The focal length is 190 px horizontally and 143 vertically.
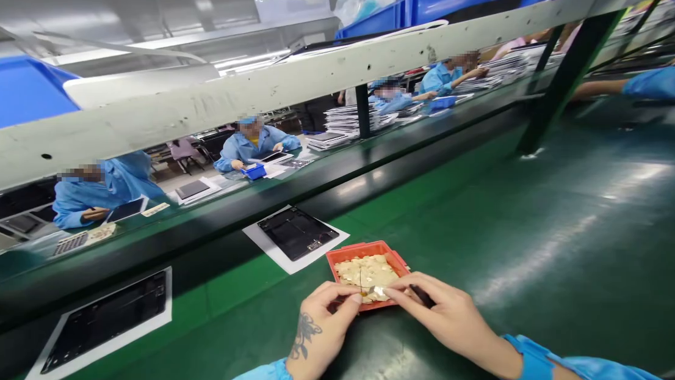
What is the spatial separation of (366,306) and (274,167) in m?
0.951

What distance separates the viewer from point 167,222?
726 mm

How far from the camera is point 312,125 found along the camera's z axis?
15.474ft

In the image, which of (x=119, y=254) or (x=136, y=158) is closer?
(x=119, y=254)

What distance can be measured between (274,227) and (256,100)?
1.637 feet

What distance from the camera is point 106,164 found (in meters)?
0.825

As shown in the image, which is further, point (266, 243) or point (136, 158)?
point (136, 158)

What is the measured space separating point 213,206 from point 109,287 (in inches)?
20.72

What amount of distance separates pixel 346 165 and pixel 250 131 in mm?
708

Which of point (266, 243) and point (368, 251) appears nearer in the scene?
point (368, 251)

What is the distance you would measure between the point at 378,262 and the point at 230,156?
1.285m

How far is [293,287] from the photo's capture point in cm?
39.2

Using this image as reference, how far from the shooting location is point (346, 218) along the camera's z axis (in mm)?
596

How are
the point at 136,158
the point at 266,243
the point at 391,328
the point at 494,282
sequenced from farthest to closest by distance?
the point at 136,158
the point at 266,243
the point at 494,282
the point at 391,328

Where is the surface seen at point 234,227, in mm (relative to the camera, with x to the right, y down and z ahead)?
(-367, 175, 622)

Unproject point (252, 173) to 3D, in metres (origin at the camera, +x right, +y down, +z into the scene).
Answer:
(-0.455, -0.123, 0.979)

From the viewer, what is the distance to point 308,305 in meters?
0.231

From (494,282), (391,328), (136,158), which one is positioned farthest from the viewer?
(136,158)

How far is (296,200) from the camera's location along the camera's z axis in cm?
74.5

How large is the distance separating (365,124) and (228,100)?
3.718 ft

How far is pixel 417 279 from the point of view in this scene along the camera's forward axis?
26.2 centimetres

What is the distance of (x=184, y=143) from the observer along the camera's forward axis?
3.395 meters

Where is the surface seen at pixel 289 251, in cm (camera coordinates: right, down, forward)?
(-12.7, 21.6, 48.8)
